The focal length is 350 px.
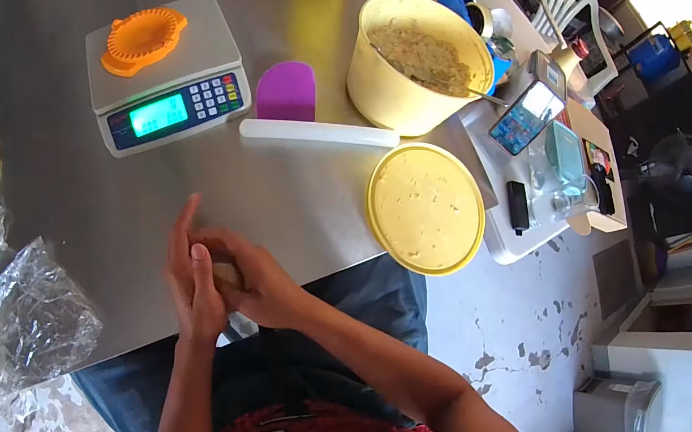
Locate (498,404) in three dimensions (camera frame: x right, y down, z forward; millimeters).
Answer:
(772, 846, 1362)

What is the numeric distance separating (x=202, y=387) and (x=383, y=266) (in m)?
0.314

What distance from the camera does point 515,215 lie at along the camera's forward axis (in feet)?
2.017

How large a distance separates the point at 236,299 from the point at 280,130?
0.808ft

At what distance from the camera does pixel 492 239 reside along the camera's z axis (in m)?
0.619

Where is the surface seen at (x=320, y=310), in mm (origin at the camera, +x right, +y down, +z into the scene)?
(-26, 99, 355)

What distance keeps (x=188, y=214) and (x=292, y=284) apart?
13.2 cm

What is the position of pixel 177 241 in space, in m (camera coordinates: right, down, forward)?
(-0.168, 0.022, 0.319)

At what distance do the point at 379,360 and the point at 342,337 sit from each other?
53 millimetres

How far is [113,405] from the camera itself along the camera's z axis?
379 millimetres

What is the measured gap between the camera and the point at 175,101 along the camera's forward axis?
16.65 inches

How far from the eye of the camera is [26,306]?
316 millimetres

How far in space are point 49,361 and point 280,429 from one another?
33.8 cm

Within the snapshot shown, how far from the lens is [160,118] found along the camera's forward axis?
1.384 ft

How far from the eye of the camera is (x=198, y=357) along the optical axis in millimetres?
320

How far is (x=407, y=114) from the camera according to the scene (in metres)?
0.463

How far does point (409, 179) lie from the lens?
51.0 centimetres
